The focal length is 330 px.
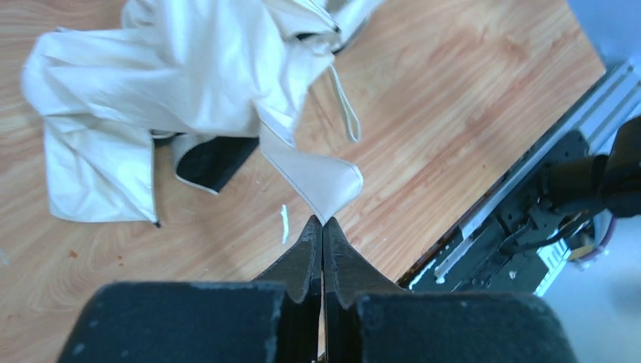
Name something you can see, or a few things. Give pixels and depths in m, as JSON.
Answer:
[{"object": "fabric", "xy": [189, 76], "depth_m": 0.166}]

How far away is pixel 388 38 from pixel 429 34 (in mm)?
59

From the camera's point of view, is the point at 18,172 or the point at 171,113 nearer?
the point at 171,113

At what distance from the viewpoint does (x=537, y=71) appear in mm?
441

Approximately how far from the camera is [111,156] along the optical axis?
0.22m

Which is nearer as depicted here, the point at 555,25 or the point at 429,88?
the point at 429,88

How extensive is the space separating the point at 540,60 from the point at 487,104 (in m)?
0.13

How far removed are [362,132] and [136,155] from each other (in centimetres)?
20.0

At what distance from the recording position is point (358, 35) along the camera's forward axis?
0.34 meters

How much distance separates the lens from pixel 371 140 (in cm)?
33.1

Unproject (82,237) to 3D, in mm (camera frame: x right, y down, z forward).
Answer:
(-176, 38, 233)

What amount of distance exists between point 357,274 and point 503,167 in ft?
1.22

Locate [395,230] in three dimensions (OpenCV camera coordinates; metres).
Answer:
(0.069, 0.045, 0.325)

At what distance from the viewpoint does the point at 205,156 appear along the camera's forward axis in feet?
0.88

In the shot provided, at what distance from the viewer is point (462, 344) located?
0.100ft

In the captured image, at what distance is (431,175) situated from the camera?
350 mm

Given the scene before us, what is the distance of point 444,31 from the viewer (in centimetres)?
38.9

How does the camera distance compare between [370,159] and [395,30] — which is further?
[395,30]
